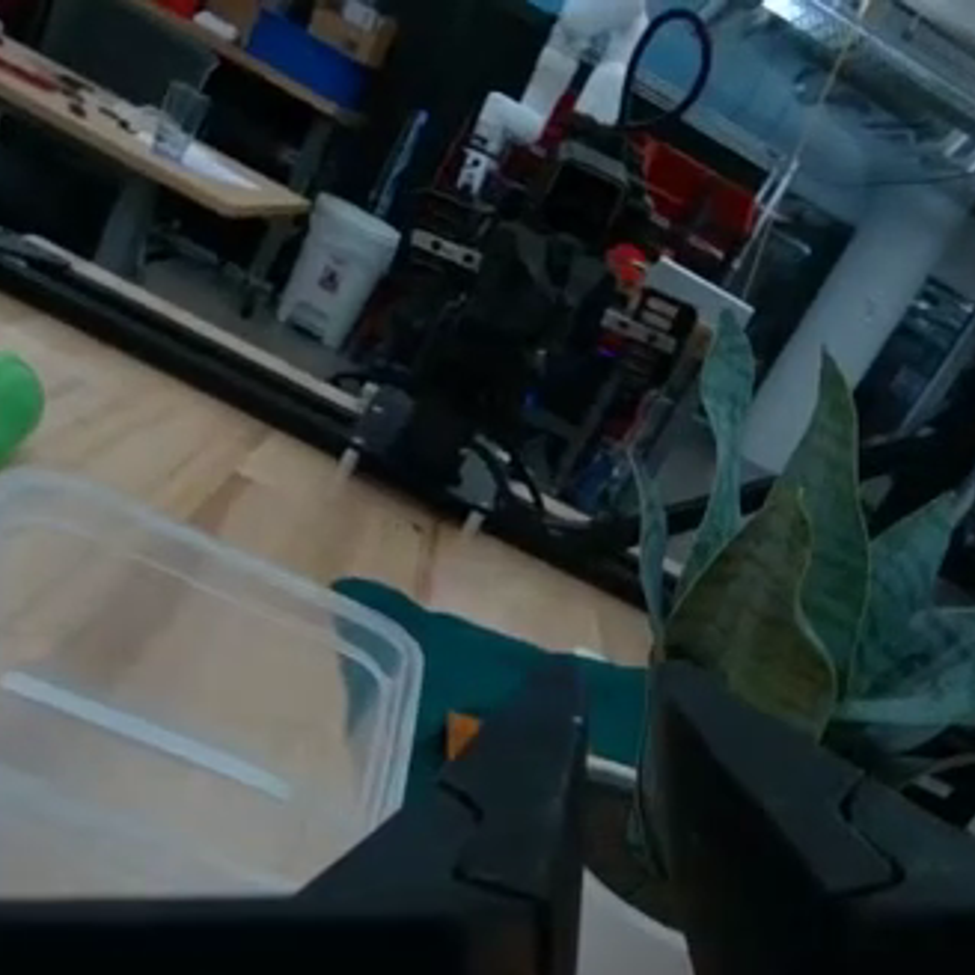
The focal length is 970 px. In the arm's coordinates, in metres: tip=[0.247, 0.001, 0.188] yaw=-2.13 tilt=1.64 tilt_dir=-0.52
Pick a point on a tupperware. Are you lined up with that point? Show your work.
Tupperware: at (81, 697)
Spot straight below the gripper: below the image
Gap right in the image ≈ -0.108 m
Gap up in the image ≈ 0.237 m
Image right, in the arm's axes = (cos(yaw), sin(yaw)) = (cos(-2.13), sin(-2.13)) = (-0.531, -0.848)
Image up, in the arm's axes = (-sin(yaw), cos(yaw)) = (0.848, -0.531)
Move = gap right · image right + gap up · image up = -0.108 · (-0.531, -0.848) + 0.237 · (0.848, -0.531) = (0.258, -0.034) m
Target = tip + move = (0.247, 0.001) + (0.258, -0.034) = (0.505, -0.033) m
Distance to move = √(0.258² + (-0.034)²) = 0.260 m
Lined up (within 0.02 m)? 0.260 ≥ 0.02, so no
